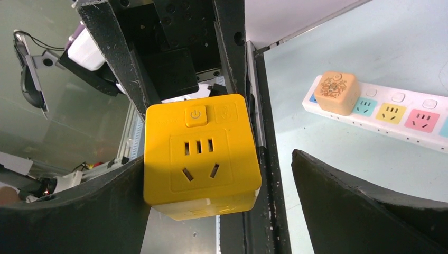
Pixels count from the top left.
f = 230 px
In this picture, the yellow cube plug at (203, 179) is left of the gripper or right?
Left.
Say whether the arm needs to shift left or right to align with the white power strip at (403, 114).
Right.
What's the remaining forward stroke to the white power strip (m)?
Approx. 0.166 meters.
